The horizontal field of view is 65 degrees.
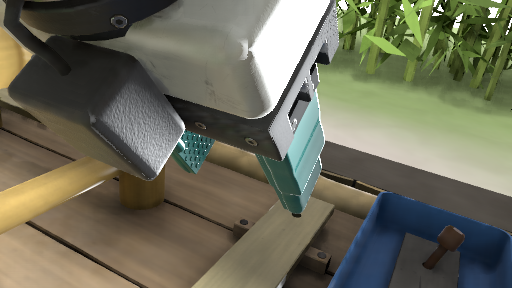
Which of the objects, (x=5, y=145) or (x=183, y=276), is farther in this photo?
(x=5, y=145)

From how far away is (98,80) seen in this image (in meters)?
0.10

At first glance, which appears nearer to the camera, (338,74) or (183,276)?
(183,276)

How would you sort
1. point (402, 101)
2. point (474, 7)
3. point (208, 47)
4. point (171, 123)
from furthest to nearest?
point (474, 7) → point (402, 101) → point (171, 123) → point (208, 47)

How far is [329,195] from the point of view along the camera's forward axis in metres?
0.41

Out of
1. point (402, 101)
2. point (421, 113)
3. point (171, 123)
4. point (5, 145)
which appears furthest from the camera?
point (402, 101)

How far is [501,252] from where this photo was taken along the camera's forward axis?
321 mm

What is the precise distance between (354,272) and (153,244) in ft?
0.51

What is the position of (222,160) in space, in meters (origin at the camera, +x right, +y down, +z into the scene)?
(-0.038, 0.019, 0.454)

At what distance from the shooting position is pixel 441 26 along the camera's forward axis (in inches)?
157.86

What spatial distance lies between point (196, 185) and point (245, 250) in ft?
0.42

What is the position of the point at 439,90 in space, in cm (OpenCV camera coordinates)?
(180.8, -52.7, 397.3)

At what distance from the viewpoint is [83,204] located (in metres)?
0.35

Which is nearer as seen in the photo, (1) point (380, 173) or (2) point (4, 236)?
(2) point (4, 236)

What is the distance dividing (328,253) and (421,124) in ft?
9.53

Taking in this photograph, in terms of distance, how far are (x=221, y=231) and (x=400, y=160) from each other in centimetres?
219.3

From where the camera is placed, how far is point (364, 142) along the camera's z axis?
99.82 inches

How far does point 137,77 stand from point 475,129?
3356mm

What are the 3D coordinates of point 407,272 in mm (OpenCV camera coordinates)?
(111, 94, 295)

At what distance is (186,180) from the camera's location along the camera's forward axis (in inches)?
15.89

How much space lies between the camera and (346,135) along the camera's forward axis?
102.71 inches

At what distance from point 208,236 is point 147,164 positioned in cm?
22.4

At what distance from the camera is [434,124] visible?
3.01m
